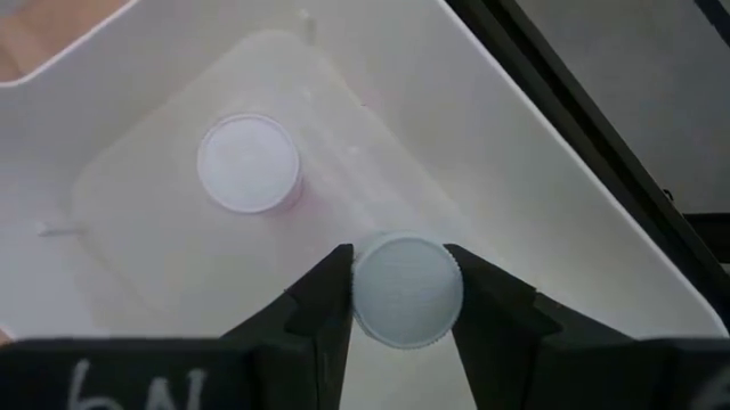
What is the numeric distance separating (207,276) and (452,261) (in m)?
0.11

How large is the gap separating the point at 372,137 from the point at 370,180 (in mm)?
19

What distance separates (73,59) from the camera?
10.9 centimetres

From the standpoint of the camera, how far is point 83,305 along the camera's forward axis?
0.13 m

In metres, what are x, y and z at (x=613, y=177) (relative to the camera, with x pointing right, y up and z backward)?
(0.109, 0.013, -0.162)

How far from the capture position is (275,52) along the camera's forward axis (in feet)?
0.52

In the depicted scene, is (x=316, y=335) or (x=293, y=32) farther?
(x=293, y=32)

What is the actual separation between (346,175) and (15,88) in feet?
0.36

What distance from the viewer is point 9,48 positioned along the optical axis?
5.78 inches

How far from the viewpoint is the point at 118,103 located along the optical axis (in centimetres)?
13.6

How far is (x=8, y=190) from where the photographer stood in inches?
4.99

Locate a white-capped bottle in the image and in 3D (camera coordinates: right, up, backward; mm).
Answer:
(407,289), at (9, -19, -83)

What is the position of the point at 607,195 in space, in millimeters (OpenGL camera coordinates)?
(59, 3, -91)

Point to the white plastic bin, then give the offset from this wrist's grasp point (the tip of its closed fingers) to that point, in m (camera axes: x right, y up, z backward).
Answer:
(548, 148), offset (0.036, 0.033, 0.015)

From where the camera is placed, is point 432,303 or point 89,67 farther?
point 89,67

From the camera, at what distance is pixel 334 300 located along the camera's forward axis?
0.263ft

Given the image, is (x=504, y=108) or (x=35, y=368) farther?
(x=504, y=108)

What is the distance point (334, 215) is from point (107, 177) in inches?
3.69

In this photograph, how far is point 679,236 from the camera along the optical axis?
0.16m
